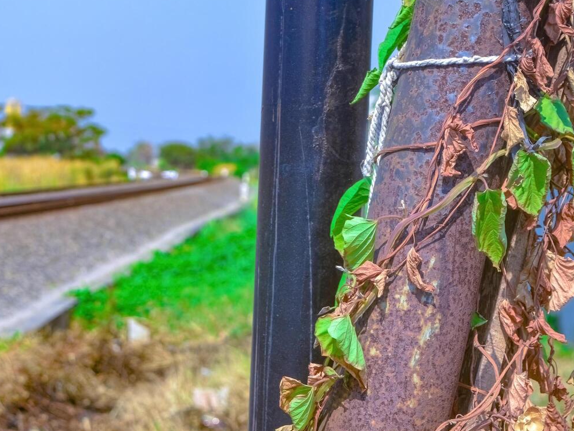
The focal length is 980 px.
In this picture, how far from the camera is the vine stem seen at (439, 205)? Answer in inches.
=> I'd say 28.5 inches.
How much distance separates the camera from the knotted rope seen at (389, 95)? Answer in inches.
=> Around 30.8 inches.
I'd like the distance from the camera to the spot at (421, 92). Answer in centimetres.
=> I'd say 75.2 centimetres.
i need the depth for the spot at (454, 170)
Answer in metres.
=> About 0.728 metres.
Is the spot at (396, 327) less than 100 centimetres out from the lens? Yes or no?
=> Yes
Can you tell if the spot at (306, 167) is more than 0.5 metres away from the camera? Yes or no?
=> Yes
